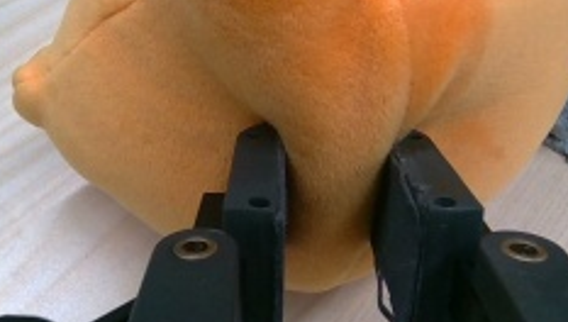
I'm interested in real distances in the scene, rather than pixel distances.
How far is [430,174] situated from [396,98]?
0.013 m

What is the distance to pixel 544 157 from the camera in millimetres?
191

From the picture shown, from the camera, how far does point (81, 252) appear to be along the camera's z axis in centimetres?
15.5

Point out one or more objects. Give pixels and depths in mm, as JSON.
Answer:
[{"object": "orange plush", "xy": [303, 57], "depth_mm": 83}]

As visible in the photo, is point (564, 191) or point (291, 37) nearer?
point (291, 37)

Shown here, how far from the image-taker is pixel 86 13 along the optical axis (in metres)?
0.109

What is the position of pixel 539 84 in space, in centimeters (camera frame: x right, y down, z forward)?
(5.1, -1.5, 10.5)

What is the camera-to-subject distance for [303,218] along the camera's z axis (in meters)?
0.098

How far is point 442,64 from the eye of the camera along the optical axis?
0.100m

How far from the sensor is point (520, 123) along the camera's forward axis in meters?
0.110

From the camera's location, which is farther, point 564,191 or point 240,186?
point 564,191

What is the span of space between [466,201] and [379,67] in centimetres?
2.5

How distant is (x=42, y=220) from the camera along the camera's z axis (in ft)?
0.523

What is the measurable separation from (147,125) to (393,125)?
4.9 centimetres

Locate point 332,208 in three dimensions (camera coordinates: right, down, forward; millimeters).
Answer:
(9, 8, 96)

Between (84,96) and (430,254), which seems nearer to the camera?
(430,254)

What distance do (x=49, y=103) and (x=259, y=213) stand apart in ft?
0.260

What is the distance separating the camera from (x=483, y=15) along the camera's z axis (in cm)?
10.4
